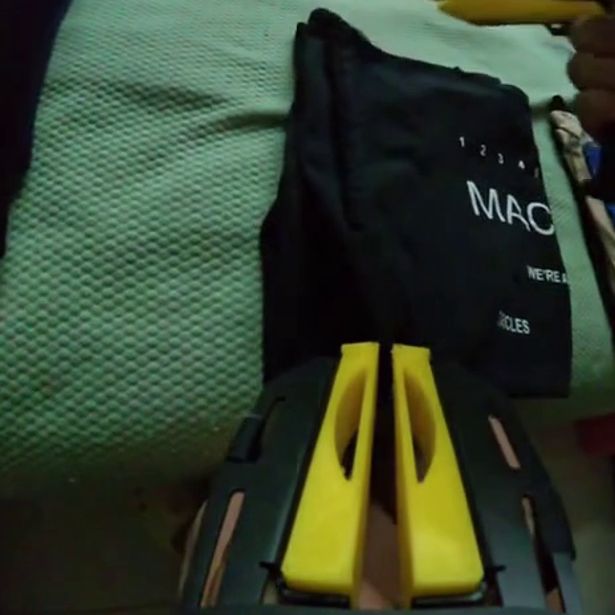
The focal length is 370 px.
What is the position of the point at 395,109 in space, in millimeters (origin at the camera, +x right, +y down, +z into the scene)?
(95, -242, 415)

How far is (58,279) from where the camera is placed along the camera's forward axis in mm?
264

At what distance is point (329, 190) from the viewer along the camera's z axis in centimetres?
36.2

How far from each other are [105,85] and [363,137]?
267 mm

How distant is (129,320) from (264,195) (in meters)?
0.159

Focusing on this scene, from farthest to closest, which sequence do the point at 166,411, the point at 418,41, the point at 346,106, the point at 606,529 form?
the point at 606,529 → the point at 418,41 → the point at 346,106 → the point at 166,411

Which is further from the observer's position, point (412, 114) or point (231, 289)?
point (412, 114)

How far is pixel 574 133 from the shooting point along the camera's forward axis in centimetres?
54.3

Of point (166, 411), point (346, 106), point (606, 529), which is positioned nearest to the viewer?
point (166, 411)

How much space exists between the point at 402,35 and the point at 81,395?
0.639 metres

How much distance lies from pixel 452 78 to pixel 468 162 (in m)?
0.148

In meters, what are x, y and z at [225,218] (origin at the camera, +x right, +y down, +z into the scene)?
(-0.071, -0.078, 0.323)

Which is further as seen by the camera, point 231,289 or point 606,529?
point 606,529

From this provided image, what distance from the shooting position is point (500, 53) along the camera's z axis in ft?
2.117

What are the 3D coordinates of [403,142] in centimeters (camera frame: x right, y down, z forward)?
(10.3, -19.3, 40.4)

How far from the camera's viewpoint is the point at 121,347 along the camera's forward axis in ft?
0.898

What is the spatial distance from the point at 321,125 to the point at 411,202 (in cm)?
12.5

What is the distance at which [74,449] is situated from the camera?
255 mm

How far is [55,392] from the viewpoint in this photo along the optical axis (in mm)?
250

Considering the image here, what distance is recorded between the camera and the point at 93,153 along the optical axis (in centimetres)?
29.5

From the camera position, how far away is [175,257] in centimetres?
30.3

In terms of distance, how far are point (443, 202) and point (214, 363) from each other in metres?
0.297

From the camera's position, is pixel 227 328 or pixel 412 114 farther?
pixel 412 114
